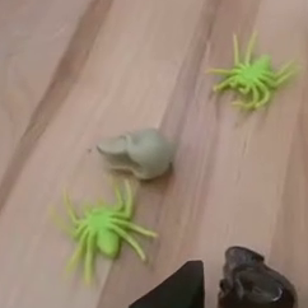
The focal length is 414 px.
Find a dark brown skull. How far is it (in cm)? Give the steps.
Position in the image: (256, 290)
Edges: (219, 283), (296, 299)
Size in pixels = √((296 - 219)² + (299 - 283)²) = 79 px
True size ≈ 2.2 cm
Depth = focal length × true size / size in pixels = 414 × 2.2 / 79 = 11.5 cm
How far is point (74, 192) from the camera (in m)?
0.137
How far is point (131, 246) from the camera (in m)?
0.128
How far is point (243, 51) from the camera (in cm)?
15.8
